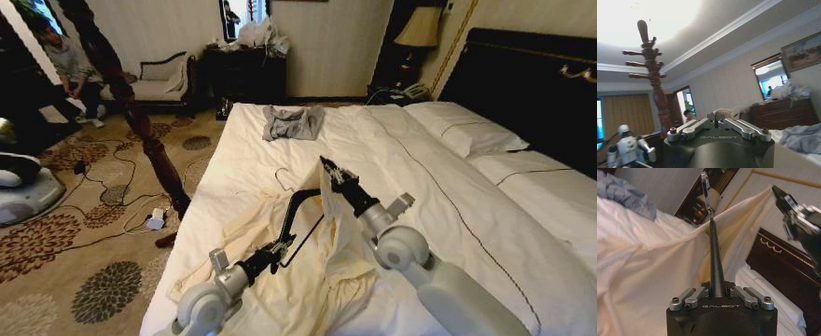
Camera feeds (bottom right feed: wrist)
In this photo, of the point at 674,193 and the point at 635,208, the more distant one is the point at 674,193.
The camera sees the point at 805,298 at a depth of 4.7ft.
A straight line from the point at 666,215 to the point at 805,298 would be 6.0ft long.
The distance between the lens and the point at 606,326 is 0.9ft.
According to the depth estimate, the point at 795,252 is 5.3ft from the camera.
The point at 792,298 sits 5.0ft from the camera.
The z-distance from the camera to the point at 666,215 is 5.5ft.
